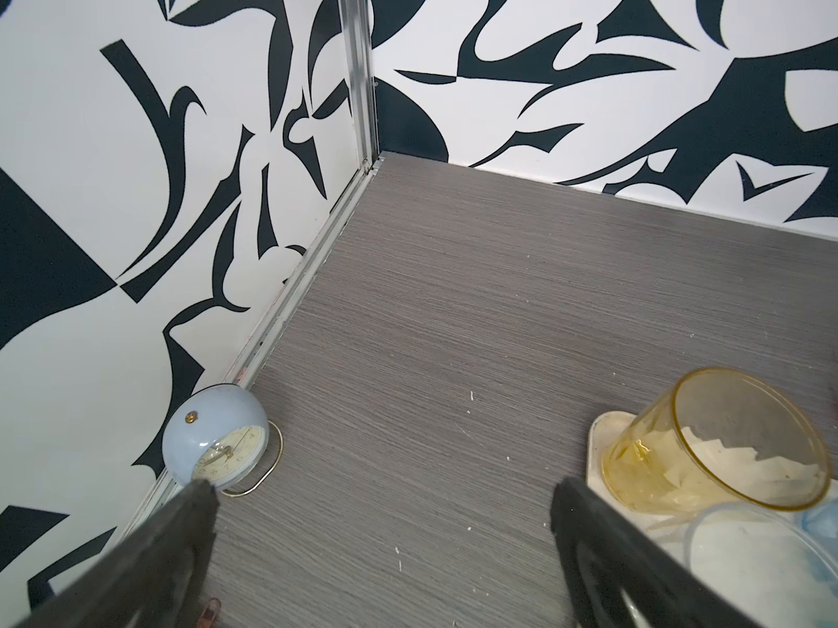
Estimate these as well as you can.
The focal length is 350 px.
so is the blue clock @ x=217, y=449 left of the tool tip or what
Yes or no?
yes
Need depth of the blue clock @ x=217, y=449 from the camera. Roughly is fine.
~30cm
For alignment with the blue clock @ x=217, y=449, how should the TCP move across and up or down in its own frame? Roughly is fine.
left 13cm, down 15cm
